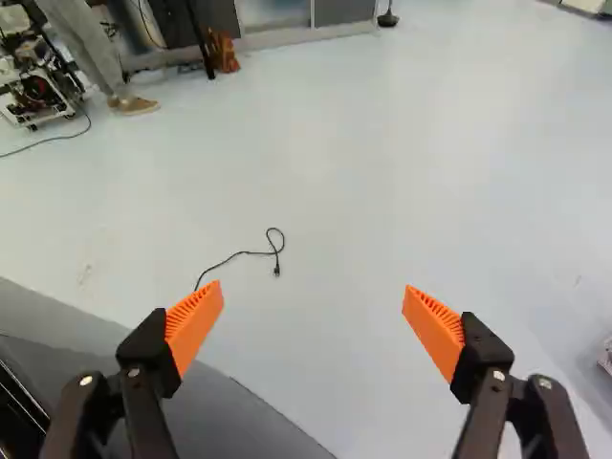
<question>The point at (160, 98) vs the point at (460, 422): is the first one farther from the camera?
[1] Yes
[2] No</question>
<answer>[1]</answer>
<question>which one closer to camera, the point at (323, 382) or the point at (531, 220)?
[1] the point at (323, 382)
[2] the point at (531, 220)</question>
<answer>[1]</answer>
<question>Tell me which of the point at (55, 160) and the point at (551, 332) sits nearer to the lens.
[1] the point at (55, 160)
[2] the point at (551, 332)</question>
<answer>[2]</answer>
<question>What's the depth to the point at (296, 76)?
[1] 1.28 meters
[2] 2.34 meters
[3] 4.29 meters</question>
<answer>[2]</answer>
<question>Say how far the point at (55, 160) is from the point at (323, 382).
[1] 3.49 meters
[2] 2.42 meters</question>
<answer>[2]</answer>
